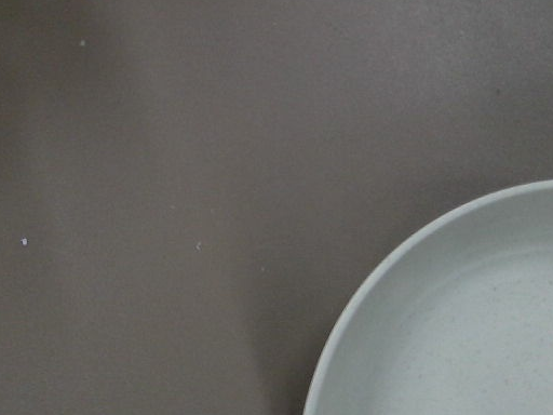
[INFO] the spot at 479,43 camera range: 8 inches
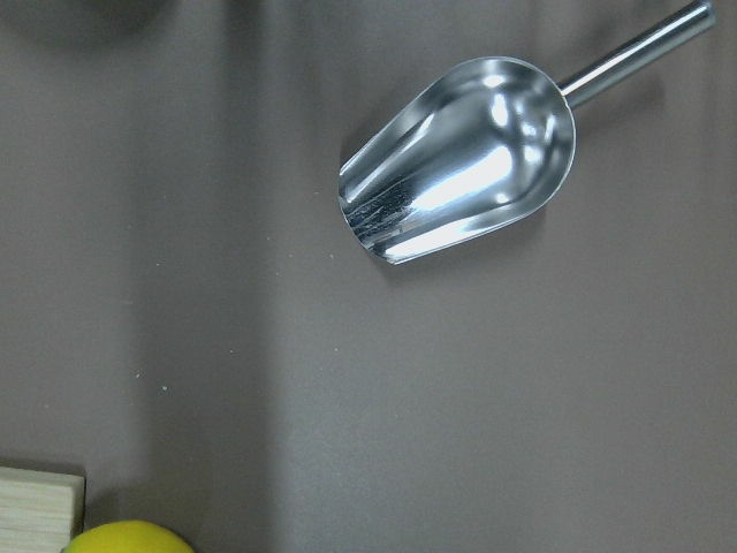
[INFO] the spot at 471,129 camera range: 13 inches
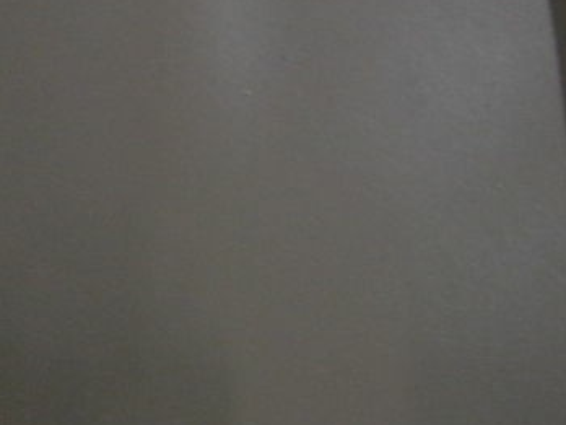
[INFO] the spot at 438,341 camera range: 11 inches
